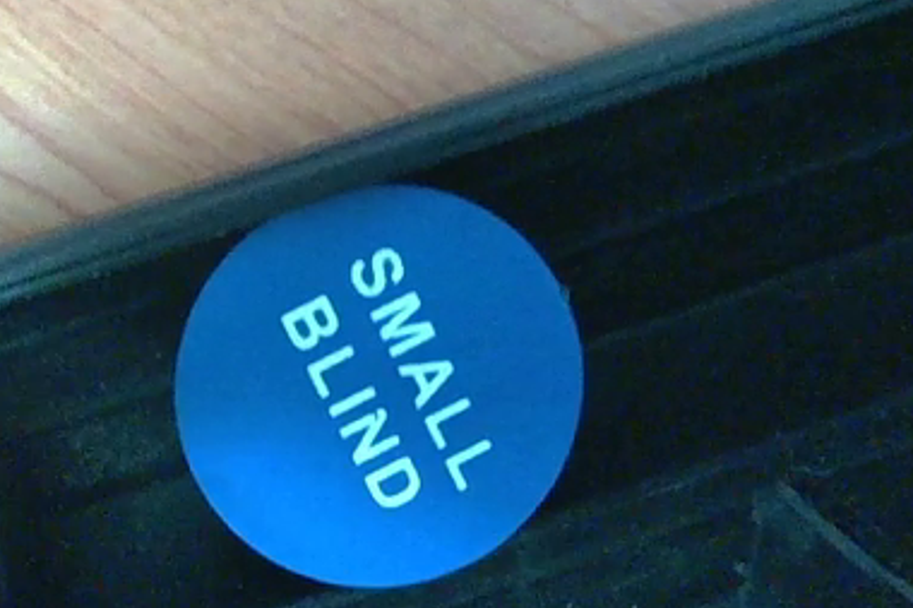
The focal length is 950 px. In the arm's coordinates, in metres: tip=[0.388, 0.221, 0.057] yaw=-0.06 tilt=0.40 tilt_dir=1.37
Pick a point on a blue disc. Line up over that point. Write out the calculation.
Blue disc: pixel (378, 383)
Where the gripper would land: (348, 471)
Error right in the image ≈ 0.003 m
Error up in the image ≈ 0.010 m
Image right, in the arm's axes = (cos(yaw), sin(yaw)) = (cos(-0.06), sin(-0.06)) = (0.998, -0.060)
Image up, in the arm's axes = (-sin(yaw), cos(yaw)) = (0.060, 0.998)
Move = error right * image right + error up * image up = 0.003 * (0.998, -0.060) + 0.010 * (0.060, 0.998) = (0.004, 0.010) m
Goal = tip + move = (0.388, 0.221) + (0.004, 0.010) = (0.392, 0.231) m
Distance to move = sqrt(0.004^2 + 0.010^2) = 0.011 m
Lined up before moving (within 0.02 m)? 0.011 < 0.02, so yes
